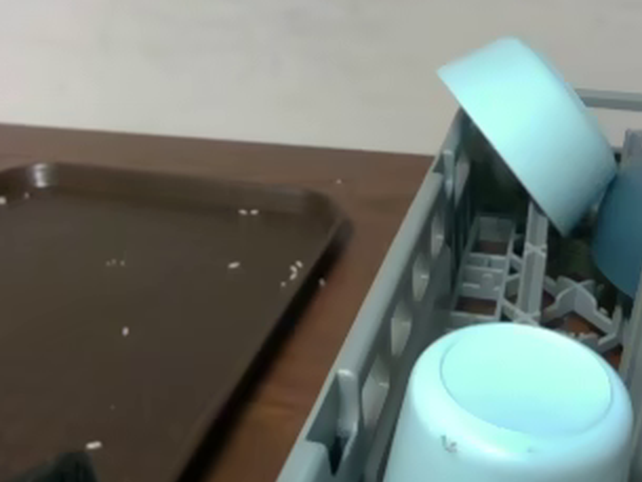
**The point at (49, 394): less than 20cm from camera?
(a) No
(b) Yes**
a

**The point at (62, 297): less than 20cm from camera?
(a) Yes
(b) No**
b

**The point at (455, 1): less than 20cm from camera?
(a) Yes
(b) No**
b

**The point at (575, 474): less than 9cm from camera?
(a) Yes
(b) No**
b

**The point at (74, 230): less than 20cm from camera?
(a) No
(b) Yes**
a

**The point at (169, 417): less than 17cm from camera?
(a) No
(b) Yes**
a

